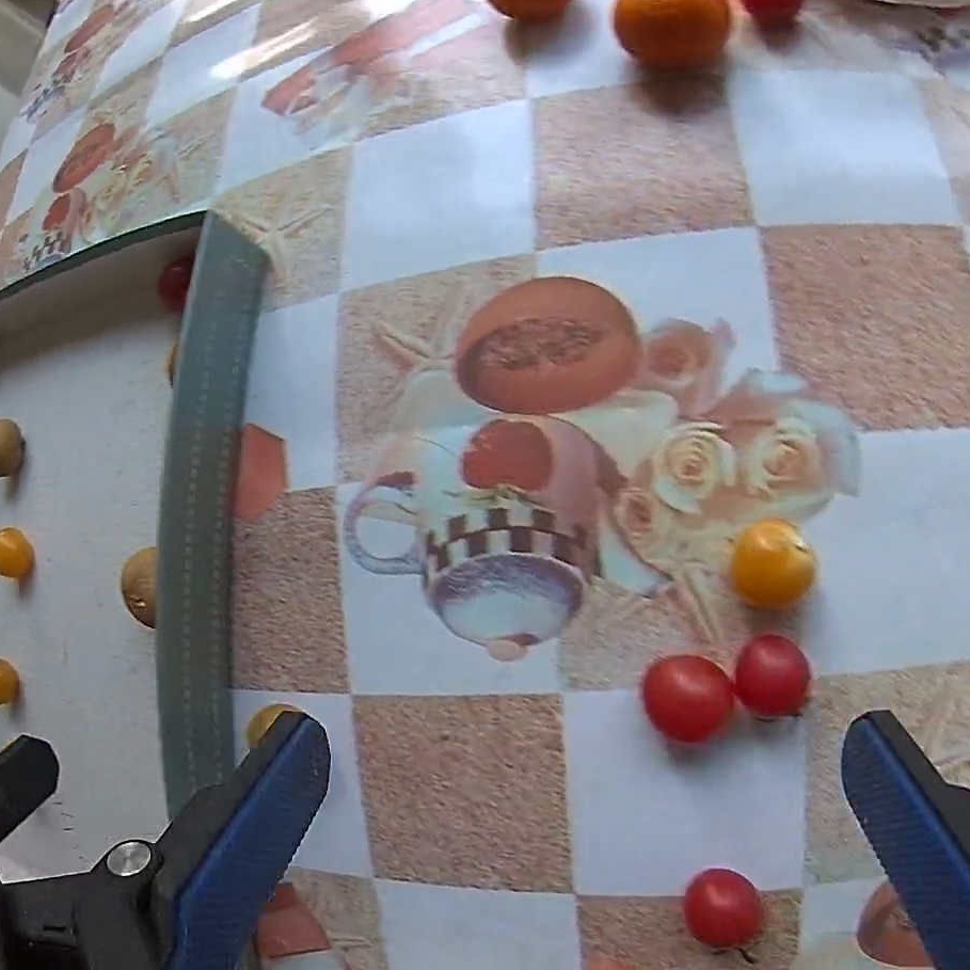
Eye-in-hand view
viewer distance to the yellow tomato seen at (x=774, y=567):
0.151 metres
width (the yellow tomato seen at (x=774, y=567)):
0.021 metres
